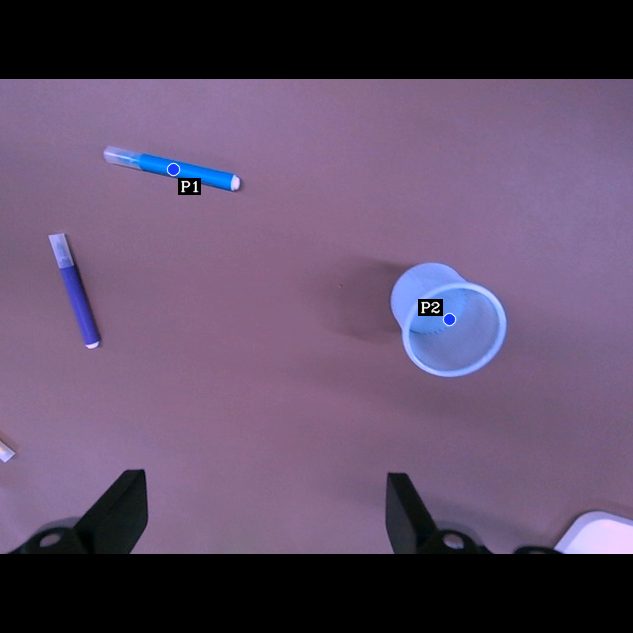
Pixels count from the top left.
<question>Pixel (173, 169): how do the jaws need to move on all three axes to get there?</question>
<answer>4.4 inches left, 7.6 inches up and 10.4 inches forward, relative to the hand.</answer>
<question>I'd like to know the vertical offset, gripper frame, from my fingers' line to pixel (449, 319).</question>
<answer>It's 1.6 inches up.</answer>
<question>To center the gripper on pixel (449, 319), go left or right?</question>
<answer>Going by the photo, right.</answer>
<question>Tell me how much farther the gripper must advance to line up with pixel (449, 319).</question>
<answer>Still 11.6 inches.</answer>
